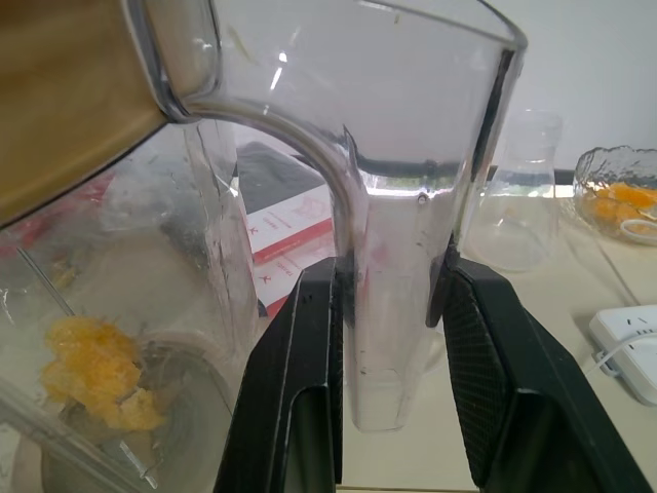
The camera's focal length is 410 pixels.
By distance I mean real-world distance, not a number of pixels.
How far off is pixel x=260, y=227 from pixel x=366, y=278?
approx 36.6 cm
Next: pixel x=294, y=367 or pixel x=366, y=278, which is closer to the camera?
Pixel x=294, y=367 is closer.
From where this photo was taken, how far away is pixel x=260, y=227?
44.0 cm, roughly.
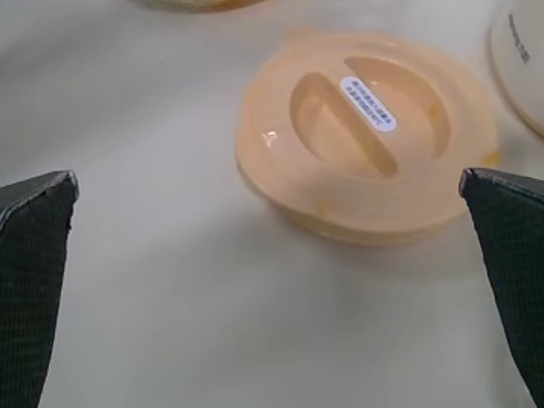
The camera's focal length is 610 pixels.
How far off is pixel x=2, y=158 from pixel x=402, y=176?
approx 20.2 cm
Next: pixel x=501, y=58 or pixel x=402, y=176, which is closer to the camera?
Pixel x=402, y=176 is closer.
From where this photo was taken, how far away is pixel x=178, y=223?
29.0 cm, roughly.
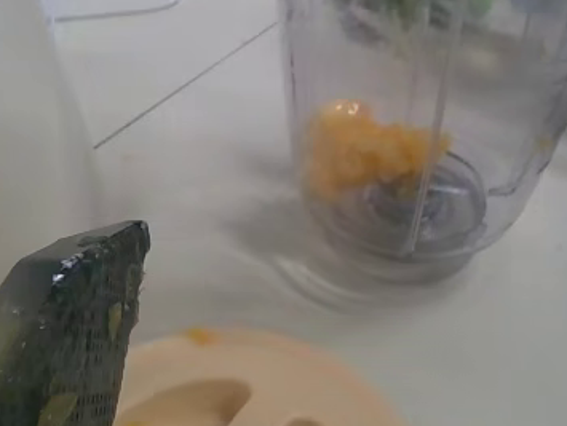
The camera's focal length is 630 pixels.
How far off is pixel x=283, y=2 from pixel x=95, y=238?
approx 14.4 cm
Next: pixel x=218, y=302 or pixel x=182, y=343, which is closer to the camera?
Pixel x=182, y=343 is closer.
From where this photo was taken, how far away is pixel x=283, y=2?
20.8 cm, roughly.
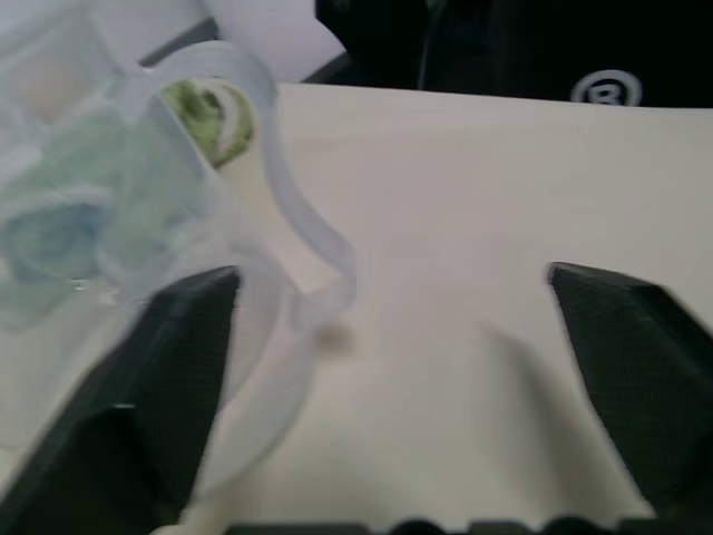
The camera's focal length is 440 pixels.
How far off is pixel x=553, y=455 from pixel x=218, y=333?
approx 7.7 cm
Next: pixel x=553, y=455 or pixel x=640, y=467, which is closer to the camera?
Pixel x=640, y=467 is closer.
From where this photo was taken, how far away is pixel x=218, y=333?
8.6 cm, roughly.
